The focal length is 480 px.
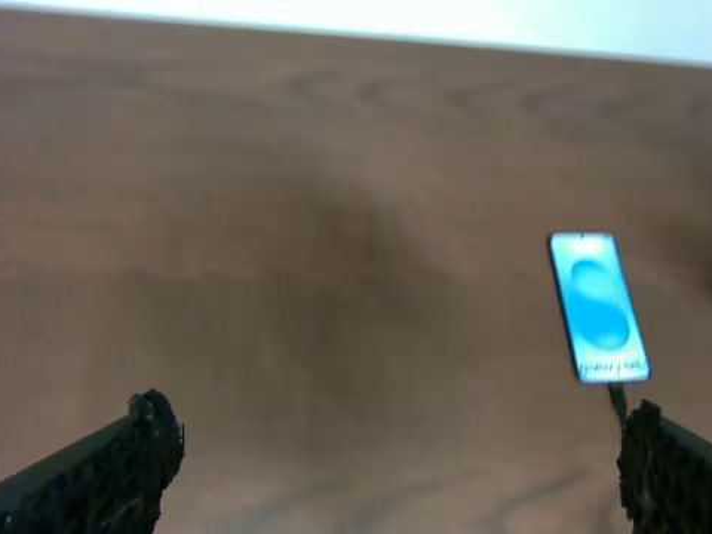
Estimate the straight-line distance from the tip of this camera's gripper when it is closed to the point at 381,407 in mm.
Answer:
344

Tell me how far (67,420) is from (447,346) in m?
0.328

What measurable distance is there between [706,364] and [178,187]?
57.1 centimetres

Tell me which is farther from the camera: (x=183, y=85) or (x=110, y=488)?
(x=183, y=85)

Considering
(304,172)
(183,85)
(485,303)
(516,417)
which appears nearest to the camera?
(516,417)

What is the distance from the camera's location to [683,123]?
0.597 meters

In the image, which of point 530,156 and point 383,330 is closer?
point 383,330

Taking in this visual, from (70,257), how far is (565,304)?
1.583ft

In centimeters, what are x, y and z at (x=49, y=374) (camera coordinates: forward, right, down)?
(42.9, -25.8, 9.1)

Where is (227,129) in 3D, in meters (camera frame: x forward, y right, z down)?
(0.553, -0.142, -0.153)

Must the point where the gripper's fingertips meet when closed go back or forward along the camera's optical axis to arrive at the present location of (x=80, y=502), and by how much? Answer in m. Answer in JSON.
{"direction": "back", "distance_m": 0.017}

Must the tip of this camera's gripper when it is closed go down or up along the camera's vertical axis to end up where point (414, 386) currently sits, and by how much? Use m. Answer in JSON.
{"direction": "down", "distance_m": 0.075}

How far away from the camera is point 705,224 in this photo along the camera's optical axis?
1.733ft

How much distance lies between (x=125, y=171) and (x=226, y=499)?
0.342 meters

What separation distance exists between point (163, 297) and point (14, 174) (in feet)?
0.702

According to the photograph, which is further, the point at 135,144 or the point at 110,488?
the point at 135,144

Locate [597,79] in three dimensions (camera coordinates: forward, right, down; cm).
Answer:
(62.3, 32.7, -25.5)

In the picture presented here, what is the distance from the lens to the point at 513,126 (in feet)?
1.896

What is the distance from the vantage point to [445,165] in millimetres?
546

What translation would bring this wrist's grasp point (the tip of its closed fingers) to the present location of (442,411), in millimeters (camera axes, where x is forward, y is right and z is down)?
(331, 70, 96)

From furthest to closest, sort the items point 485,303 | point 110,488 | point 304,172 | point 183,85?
point 183,85 > point 304,172 > point 485,303 > point 110,488

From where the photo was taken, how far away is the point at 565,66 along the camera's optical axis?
631 millimetres

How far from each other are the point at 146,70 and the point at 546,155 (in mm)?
484

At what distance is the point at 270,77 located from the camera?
591mm

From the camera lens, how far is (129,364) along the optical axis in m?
0.435

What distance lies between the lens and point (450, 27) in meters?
0.616

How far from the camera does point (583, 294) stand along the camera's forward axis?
47.3cm
